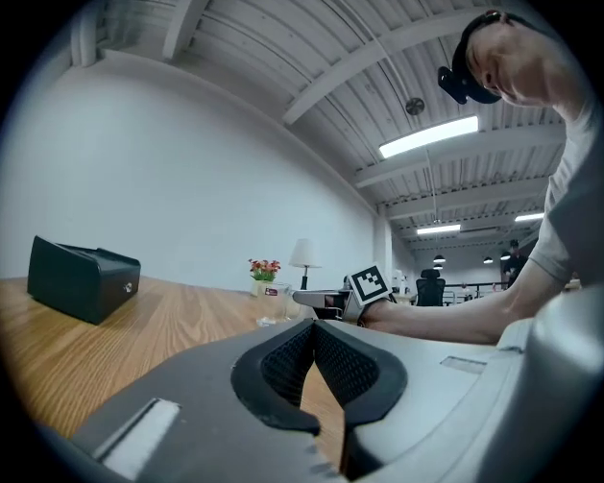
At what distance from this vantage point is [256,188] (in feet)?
4.43

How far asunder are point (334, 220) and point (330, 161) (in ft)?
2.97

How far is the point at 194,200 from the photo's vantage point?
0.99m

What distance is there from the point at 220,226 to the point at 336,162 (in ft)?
6.43

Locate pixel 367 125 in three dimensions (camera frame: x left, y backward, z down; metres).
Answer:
(-0.887, -1.579, -1.607)

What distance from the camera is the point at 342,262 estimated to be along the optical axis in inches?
85.93

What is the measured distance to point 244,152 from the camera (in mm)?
1268

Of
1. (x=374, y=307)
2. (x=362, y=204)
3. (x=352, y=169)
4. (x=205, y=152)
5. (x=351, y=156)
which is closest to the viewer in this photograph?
(x=374, y=307)

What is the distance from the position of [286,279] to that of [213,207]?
988 millimetres

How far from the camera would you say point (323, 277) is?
1877 millimetres

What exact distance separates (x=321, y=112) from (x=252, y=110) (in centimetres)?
88.7

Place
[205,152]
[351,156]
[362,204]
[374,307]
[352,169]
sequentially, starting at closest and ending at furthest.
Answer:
[374,307] < [205,152] < [351,156] < [352,169] < [362,204]

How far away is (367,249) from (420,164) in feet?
5.85

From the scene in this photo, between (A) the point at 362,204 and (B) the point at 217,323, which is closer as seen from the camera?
(B) the point at 217,323

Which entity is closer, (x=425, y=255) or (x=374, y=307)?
(x=374, y=307)

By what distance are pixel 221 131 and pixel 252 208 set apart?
85.1cm

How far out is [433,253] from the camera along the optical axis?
392.5cm

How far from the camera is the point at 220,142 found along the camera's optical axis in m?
1.11

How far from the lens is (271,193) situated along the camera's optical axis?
1.45 metres

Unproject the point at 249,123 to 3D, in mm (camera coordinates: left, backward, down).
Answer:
(589, -1298, -1304)

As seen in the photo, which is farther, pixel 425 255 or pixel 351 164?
pixel 425 255

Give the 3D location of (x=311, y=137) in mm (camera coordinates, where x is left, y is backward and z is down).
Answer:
(-127, -1782, -1456)

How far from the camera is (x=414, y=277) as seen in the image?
416.2 centimetres
